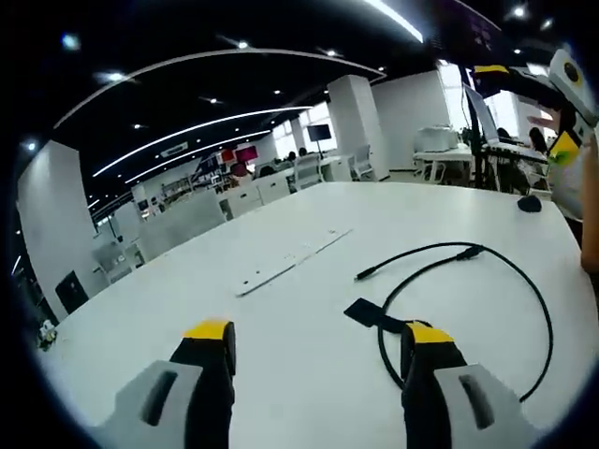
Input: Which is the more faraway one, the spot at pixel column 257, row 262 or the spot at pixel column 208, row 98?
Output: the spot at pixel column 208, row 98
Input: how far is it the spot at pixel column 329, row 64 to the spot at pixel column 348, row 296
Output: 4.38 metres
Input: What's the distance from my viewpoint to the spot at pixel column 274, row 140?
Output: 5.54 metres
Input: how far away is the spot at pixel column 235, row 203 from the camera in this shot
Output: 2.12 metres
